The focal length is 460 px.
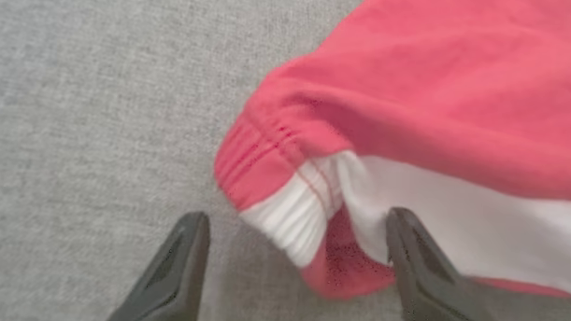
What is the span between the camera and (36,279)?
10.4cm

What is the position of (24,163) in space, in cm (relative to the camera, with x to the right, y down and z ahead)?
(-6.6, 0.1, 11.5)

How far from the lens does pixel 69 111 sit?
0.414 ft

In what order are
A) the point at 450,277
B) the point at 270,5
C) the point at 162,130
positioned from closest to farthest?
the point at 450,277, the point at 162,130, the point at 270,5

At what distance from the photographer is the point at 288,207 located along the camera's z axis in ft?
0.308

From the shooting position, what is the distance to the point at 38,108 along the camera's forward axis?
0.406ft

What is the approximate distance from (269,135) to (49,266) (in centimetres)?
6.1

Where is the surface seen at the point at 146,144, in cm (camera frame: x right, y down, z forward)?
(-3.9, -0.5, 12.9)

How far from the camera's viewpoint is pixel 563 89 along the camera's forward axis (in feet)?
0.438

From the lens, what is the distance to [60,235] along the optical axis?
0.361ft

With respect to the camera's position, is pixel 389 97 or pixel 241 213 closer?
pixel 241 213

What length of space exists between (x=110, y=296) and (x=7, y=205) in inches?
1.30

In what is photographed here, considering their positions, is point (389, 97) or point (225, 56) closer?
point (389, 97)

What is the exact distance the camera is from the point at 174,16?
157 mm

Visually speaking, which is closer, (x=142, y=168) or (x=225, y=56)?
(x=142, y=168)

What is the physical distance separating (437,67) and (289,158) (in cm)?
6.8

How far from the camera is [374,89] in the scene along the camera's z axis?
12.3 cm

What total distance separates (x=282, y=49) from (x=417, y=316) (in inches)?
4.46

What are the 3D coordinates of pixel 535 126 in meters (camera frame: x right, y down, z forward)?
(0.071, -0.010, 0.128)

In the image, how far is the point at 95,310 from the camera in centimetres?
10.5

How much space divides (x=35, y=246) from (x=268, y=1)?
0.121 metres

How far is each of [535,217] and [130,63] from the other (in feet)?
0.398

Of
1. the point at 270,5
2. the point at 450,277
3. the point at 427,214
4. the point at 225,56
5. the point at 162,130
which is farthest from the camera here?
the point at 270,5
